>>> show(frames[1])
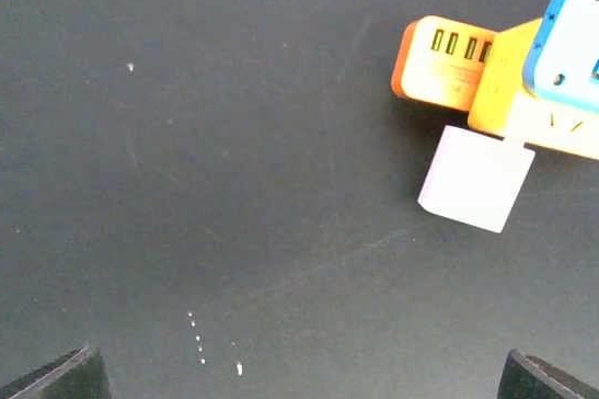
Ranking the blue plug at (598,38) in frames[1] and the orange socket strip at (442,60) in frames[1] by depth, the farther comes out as the orange socket strip.
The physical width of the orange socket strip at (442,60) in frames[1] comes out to 5.2 centimetres.
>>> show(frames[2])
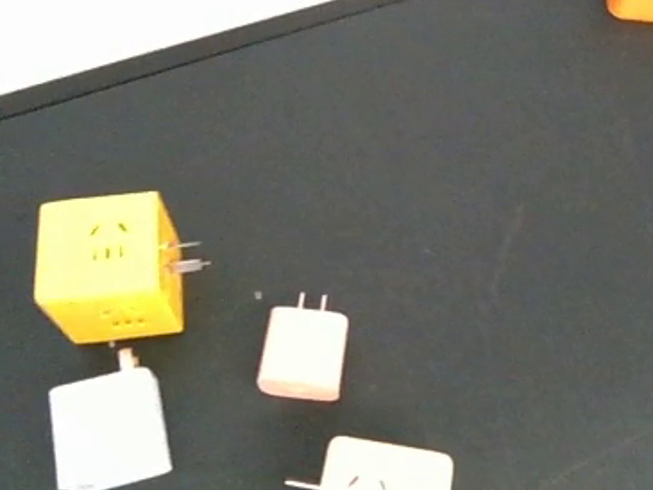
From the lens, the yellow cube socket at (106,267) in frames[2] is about 34.7 centimetres away.
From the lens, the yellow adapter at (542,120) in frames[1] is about 21.8 centimetres away.
